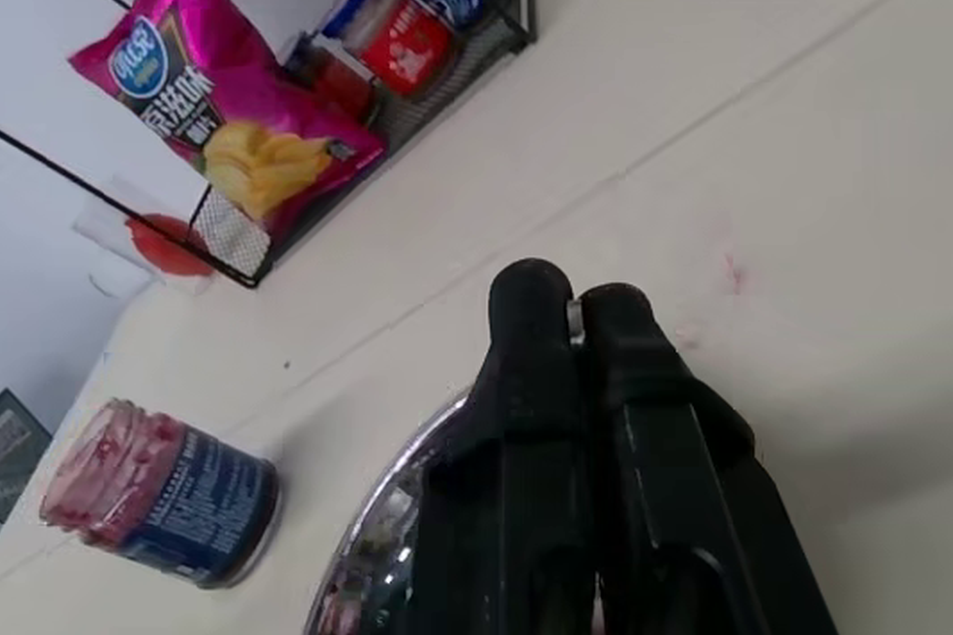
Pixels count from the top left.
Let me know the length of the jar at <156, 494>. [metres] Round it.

0.09 metres

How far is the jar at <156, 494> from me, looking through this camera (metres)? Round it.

0.27 metres

